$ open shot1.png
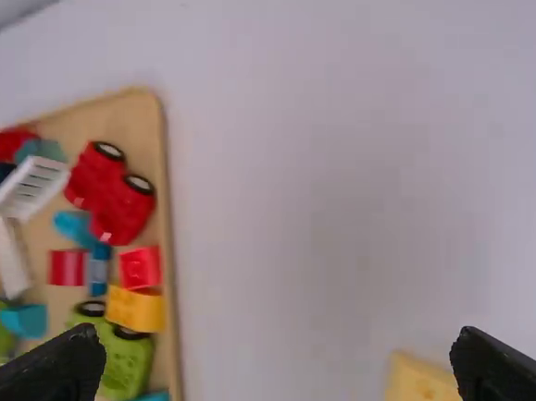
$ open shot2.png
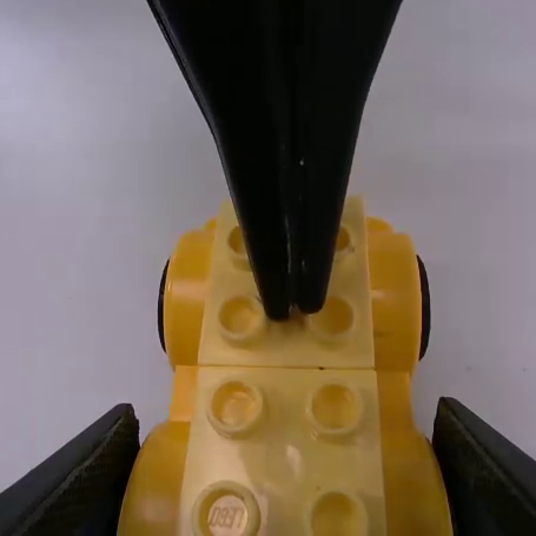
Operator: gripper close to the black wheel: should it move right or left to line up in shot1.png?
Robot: Left.
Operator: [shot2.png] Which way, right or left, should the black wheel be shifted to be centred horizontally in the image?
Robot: Left.
